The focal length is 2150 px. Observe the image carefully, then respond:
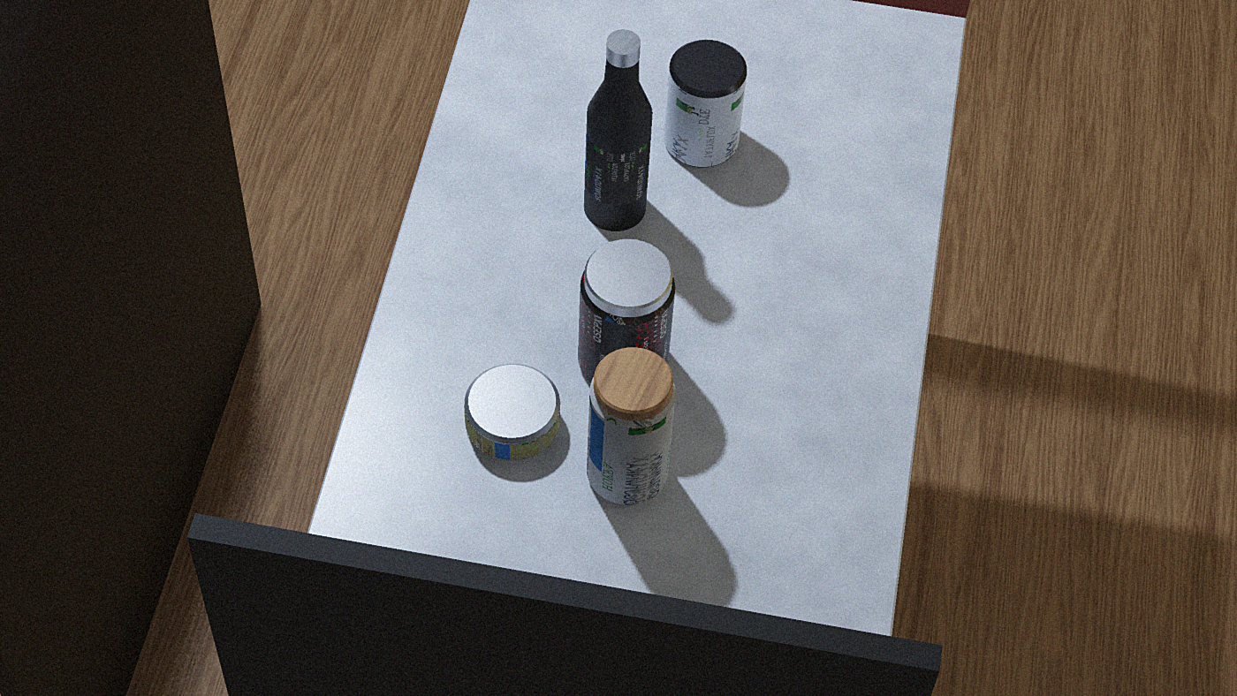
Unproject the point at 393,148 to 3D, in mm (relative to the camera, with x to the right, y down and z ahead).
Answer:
(-322, -285, 3074)

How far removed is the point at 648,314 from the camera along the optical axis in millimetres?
1849

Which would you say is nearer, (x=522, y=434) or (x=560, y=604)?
(x=560, y=604)

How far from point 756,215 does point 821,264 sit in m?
0.08

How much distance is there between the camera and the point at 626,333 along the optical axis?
1857mm

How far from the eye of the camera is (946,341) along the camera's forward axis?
2914 mm

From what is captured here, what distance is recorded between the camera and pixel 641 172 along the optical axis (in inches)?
78.49

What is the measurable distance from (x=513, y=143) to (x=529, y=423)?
35.1cm

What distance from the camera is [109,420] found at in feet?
7.64

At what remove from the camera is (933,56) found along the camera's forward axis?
219.4cm

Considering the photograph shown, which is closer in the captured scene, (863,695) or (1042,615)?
(863,695)

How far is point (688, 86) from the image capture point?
2012 mm

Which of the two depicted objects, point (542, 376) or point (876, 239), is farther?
point (876, 239)

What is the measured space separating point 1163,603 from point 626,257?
1.14m

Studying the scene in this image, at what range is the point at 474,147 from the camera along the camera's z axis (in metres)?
2.10

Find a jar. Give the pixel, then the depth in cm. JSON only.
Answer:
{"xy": [625, 302], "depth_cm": 183.6}

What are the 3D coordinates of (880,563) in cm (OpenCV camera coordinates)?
(22.6, 18.6, 185.3)

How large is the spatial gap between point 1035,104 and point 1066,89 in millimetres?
60
